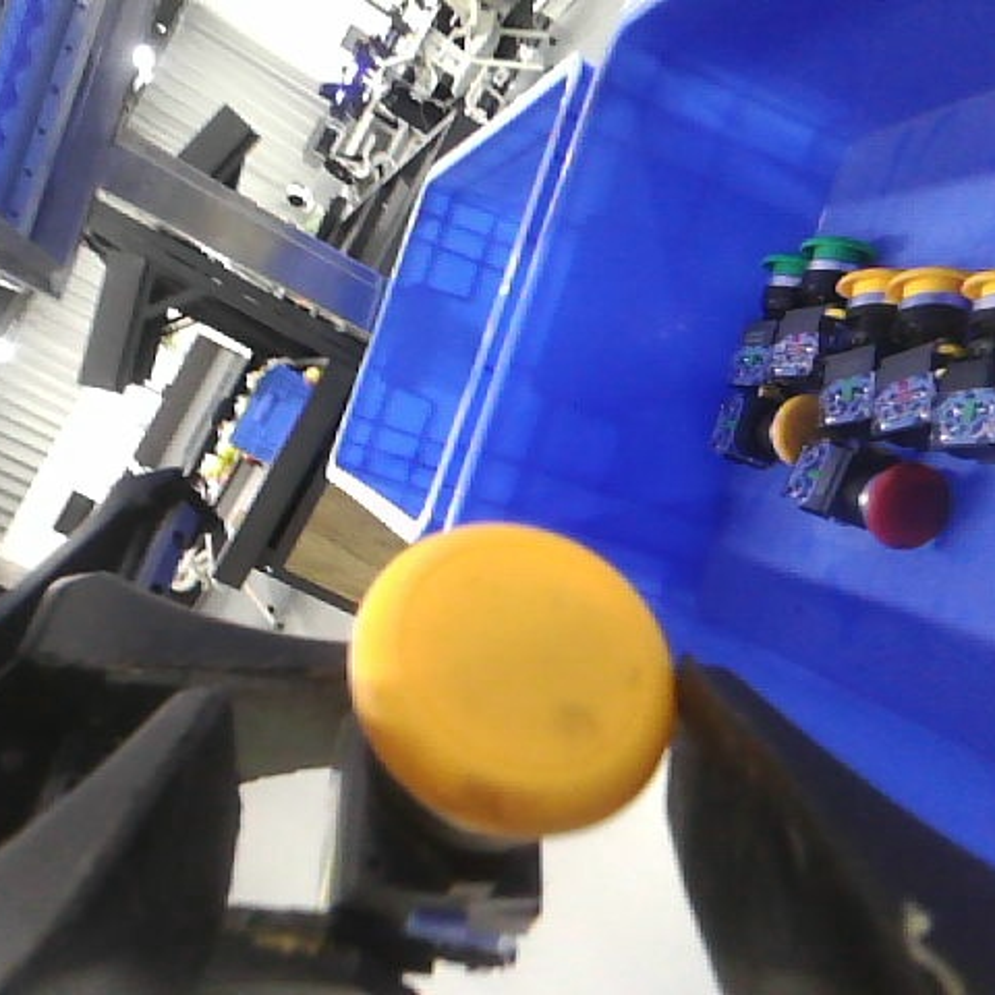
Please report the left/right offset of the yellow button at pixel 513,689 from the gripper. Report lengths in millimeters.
right: 7 mm
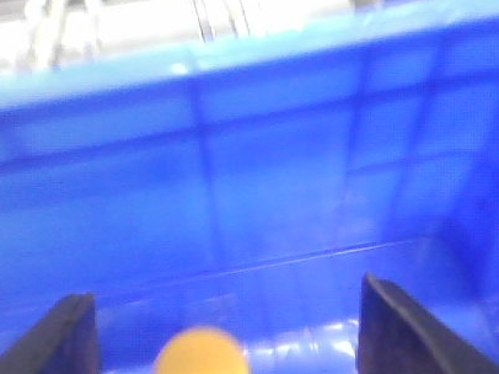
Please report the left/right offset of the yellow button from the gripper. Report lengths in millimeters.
left: 8 mm
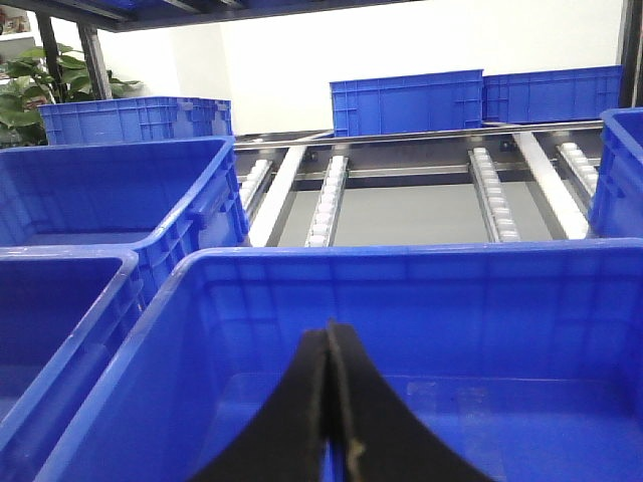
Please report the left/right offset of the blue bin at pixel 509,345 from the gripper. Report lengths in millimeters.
right: 181 mm
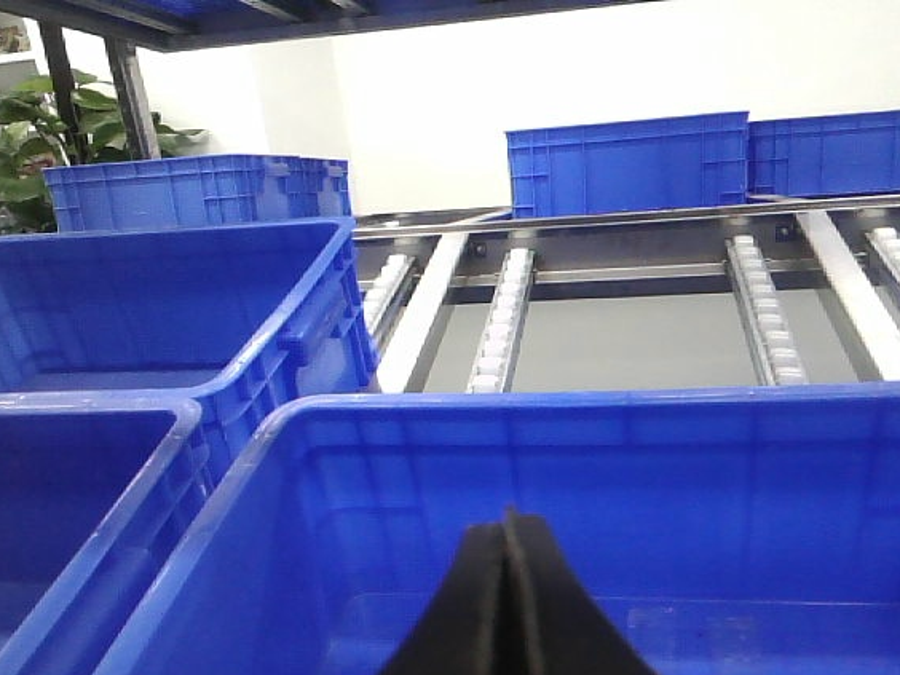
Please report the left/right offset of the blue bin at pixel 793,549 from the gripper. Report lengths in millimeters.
right: 181 mm
